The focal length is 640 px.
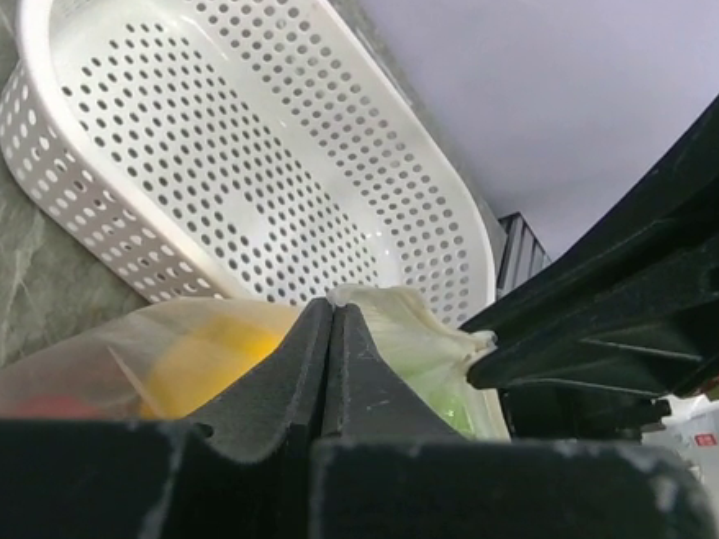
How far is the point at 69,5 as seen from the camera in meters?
0.32

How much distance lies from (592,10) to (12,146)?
575 millimetres

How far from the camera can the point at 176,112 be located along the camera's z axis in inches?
15.92

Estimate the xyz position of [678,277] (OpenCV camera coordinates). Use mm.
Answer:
(94, 2, 188)

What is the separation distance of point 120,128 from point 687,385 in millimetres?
314

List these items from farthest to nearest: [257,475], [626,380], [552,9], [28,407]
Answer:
[552,9] > [28,407] > [626,380] > [257,475]

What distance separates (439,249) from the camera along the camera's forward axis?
0.53 meters

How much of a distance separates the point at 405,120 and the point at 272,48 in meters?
0.11

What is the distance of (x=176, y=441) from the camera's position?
0.04 meters

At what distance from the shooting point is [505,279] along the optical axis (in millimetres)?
742

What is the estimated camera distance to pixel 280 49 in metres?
0.45

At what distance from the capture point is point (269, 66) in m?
0.46

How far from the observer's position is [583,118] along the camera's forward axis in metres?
0.72

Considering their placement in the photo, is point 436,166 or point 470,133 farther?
point 470,133

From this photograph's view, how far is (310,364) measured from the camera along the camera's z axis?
10.3 centimetres

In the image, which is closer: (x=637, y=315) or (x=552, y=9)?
(x=637, y=315)

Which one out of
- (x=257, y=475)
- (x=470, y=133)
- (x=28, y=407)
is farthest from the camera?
(x=470, y=133)

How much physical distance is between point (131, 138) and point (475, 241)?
0.27m

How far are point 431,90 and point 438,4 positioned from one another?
10.3 centimetres

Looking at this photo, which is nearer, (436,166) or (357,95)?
(357,95)

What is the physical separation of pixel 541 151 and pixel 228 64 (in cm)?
44.2

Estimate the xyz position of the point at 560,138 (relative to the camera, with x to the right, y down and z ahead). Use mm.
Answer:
(238, -155, 747)

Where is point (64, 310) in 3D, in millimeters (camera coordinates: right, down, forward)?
(-145, 20, 316)
